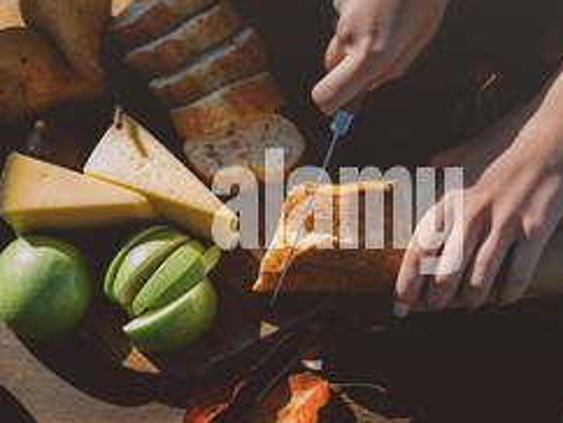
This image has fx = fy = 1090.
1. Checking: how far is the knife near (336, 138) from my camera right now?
777 millimetres
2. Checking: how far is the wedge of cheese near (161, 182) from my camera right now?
778 millimetres
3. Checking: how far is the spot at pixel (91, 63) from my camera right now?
808 millimetres
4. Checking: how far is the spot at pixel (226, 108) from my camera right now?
798 millimetres
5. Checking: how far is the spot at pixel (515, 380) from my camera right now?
802 millimetres
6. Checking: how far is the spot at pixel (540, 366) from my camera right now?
803 millimetres
